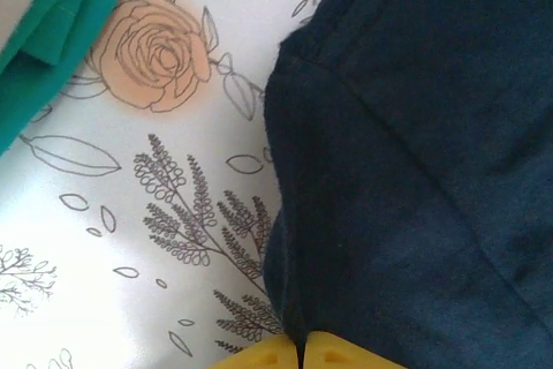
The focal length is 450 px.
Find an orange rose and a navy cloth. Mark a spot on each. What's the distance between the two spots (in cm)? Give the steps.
Orange rose: at (148, 55), depth ≈ 10.6 cm
Navy cloth: at (461, 105), depth ≈ 11.6 cm
Difference across the image ≈ 7.9 cm
Depth difference = 11.6 - 10.6 = 1.0 cm
Distance = √(difference across the image² + depth difference²) = √(7.9² + 1.0²) = 8.0 cm
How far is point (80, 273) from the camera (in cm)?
11.2
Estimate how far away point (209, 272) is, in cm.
11.7
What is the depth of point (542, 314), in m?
0.125
